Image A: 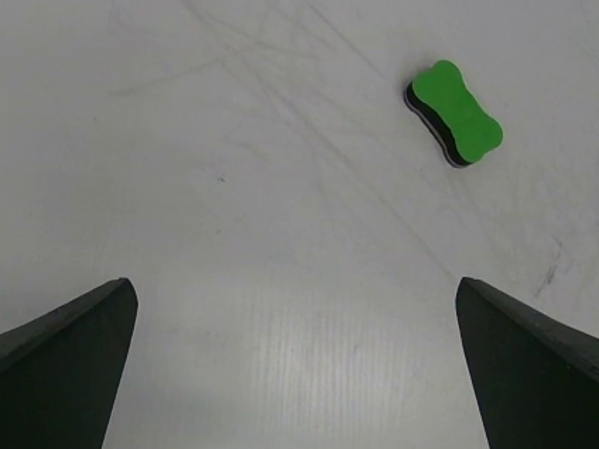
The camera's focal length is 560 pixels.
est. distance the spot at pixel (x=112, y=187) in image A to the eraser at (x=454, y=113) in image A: 22.9 centimeters
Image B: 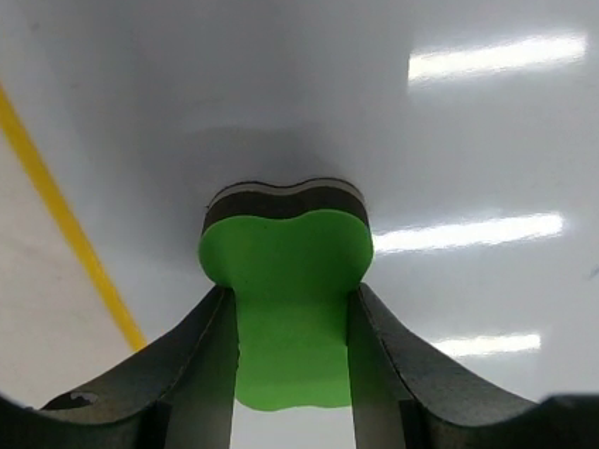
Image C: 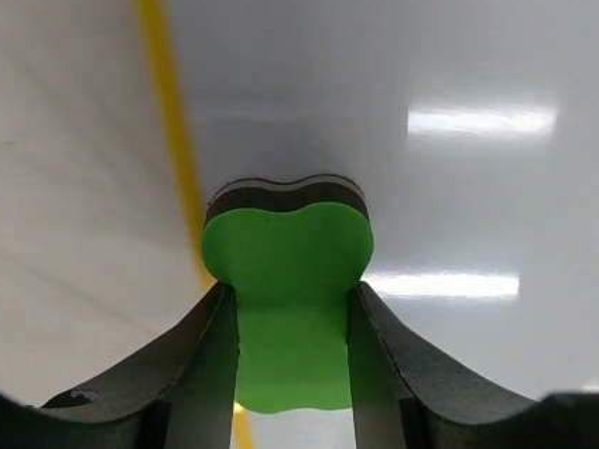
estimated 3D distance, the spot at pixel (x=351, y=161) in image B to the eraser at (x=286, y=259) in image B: 3.0 centimeters
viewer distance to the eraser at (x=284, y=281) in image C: 13.8 centimeters
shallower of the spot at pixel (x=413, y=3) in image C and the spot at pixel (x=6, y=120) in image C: the spot at pixel (x=413, y=3) in image C
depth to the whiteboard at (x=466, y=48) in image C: 12.7 centimeters
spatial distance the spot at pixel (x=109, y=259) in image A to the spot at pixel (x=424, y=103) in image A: 22.8 centimeters
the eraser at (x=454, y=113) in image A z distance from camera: 38.0 centimeters
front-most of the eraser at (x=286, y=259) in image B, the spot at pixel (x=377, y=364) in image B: the spot at pixel (x=377, y=364) in image B
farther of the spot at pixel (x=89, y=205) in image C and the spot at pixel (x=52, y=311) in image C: the spot at pixel (x=52, y=311) in image C
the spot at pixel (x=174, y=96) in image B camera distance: 13.2 centimeters
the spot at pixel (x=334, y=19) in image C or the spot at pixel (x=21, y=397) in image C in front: the spot at pixel (x=334, y=19) in image C
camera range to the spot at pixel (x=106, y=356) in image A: 13.1 centimeters
